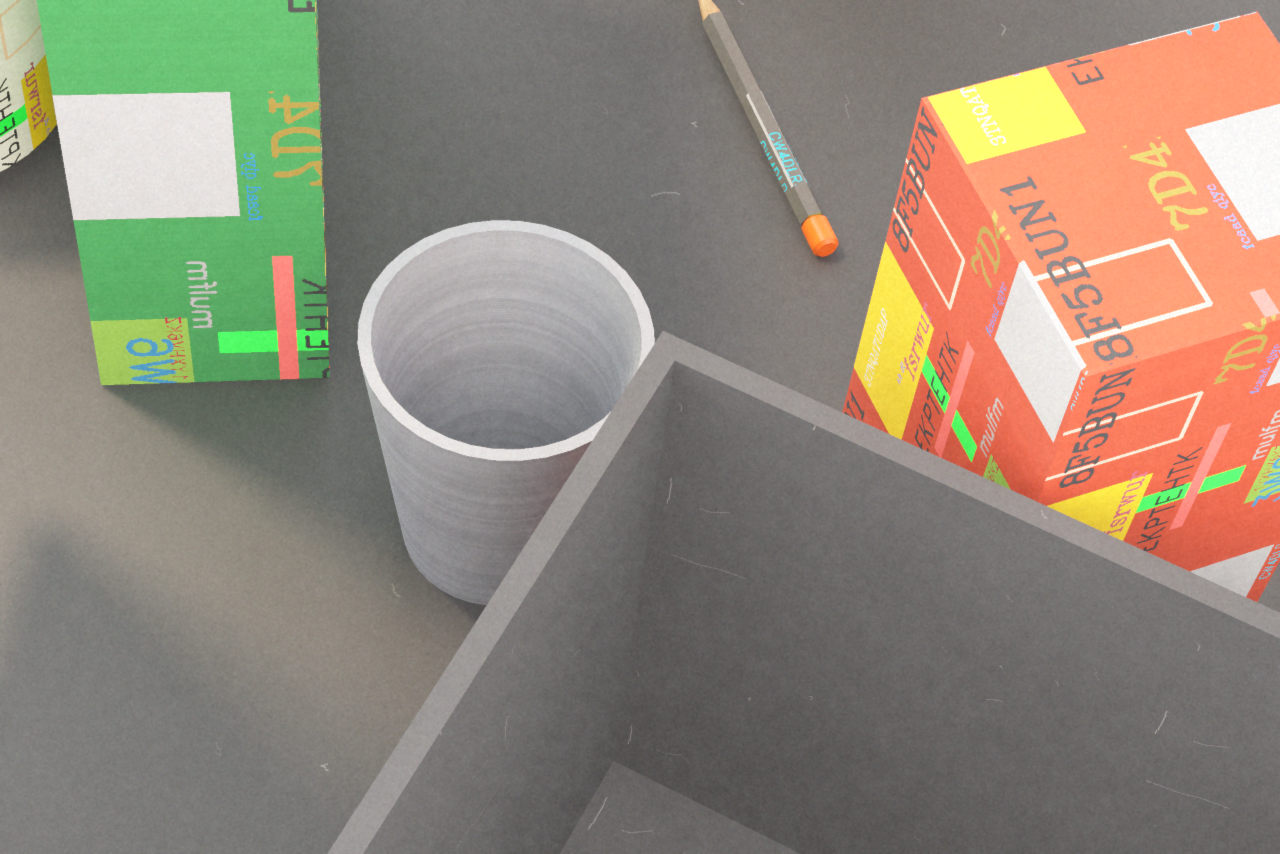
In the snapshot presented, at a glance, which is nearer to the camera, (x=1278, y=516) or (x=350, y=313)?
(x=1278, y=516)

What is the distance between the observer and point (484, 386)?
0.649 meters

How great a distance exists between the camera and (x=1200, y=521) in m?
0.519

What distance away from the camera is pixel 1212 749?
49.6 centimetres

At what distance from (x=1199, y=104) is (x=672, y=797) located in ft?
0.728

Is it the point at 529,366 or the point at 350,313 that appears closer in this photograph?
the point at 529,366

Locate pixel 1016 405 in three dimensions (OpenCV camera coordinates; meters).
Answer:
(0.070, -0.004, 0.480)

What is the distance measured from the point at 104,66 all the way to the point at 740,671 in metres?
0.195

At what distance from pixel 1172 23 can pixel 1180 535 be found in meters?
0.299

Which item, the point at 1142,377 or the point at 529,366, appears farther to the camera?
the point at 529,366

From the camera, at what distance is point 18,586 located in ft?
2.095

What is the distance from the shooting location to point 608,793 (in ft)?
2.021

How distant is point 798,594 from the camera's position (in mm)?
524

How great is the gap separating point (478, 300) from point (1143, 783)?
0.206m

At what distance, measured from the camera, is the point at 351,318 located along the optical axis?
692mm

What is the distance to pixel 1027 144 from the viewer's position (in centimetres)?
47.7

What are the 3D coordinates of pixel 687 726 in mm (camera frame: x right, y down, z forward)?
(11, 69, 590)
